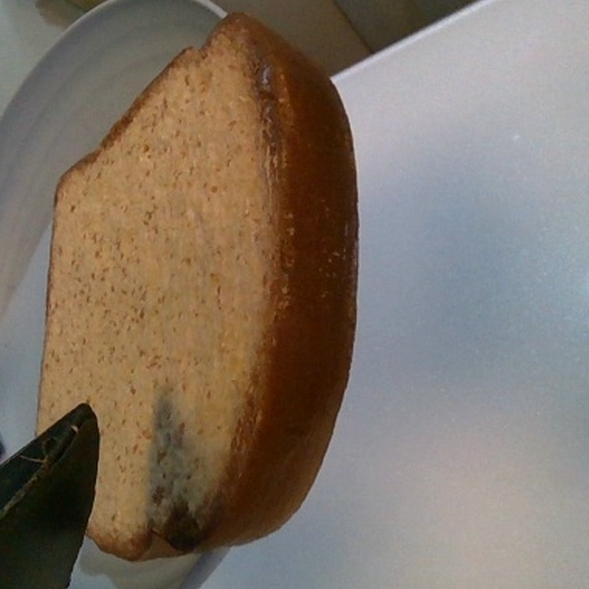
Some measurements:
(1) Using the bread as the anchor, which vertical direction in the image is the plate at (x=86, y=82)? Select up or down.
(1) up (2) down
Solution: 1
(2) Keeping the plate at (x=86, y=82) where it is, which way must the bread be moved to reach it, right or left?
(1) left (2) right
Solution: 1
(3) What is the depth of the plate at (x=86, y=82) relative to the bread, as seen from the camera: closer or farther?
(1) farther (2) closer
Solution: 1
